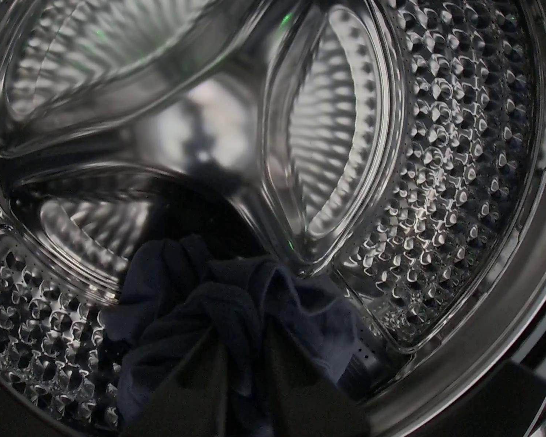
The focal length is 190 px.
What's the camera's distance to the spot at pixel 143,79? ~9.7 cm
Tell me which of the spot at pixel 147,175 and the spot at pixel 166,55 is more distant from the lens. the spot at pixel 147,175
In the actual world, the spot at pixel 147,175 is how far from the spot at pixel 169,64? ~9.1 cm
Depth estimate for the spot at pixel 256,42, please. ~11.2 cm
